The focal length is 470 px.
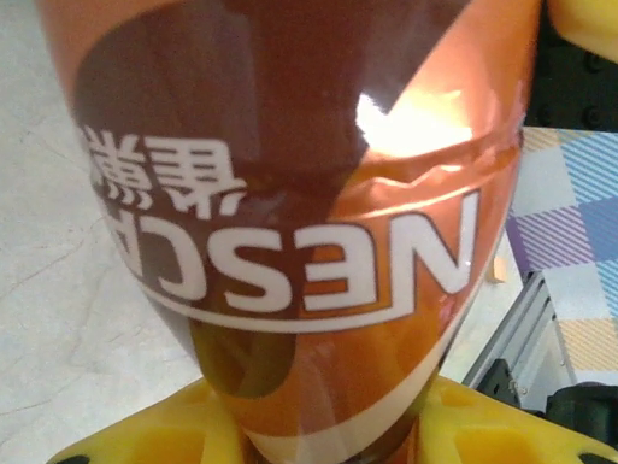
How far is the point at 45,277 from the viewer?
227 millimetres

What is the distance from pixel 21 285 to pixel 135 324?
5.8cm

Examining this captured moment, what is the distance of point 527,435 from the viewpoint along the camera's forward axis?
65mm

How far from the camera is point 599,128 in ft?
0.417

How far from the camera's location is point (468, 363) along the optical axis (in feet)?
1.629

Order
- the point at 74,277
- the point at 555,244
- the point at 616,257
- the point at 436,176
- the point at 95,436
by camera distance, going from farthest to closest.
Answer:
1. the point at 555,244
2. the point at 616,257
3. the point at 74,277
4. the point at 95,436
5. the point at 436,176

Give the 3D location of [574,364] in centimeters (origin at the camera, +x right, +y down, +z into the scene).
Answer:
(41.3, 20.7, 71.8)

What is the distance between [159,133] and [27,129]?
22.6 cm

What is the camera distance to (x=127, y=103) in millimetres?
46

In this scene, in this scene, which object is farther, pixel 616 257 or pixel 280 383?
pixel 616 257

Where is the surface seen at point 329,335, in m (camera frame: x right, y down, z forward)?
(0.002, 0.011, 0.052)

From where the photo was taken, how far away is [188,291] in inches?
2.13

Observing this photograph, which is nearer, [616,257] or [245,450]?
[245,450]

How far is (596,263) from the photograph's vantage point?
0.647 meters

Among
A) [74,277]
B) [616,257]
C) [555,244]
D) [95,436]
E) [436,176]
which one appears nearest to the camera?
[436,176]

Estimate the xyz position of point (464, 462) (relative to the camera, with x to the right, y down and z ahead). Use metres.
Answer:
(0.022, 0.032, 0.065)

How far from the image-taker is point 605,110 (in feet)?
0.408

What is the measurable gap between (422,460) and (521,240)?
27.93 inches

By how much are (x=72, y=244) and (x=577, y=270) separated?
666 mm

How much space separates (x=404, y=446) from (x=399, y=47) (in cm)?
5.1

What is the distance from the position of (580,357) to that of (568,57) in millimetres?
716

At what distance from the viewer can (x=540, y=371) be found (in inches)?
24.74
